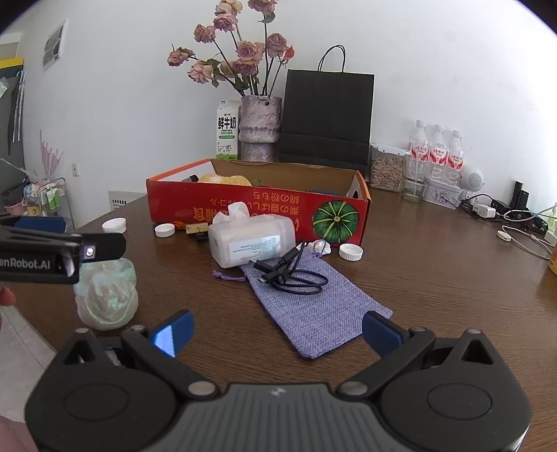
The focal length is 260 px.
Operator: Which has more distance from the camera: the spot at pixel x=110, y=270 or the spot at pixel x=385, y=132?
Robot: I'd go with the spot at pixel x=385, y=132.
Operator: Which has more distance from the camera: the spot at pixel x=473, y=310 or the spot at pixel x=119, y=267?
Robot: I'd go with the spot at pixel x=473, y=310.
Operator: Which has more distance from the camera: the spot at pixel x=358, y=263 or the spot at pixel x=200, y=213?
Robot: I'd go with the spot at pixel x=200, y=213.
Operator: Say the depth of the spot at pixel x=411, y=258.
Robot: Somewhere near 12.8 inches.
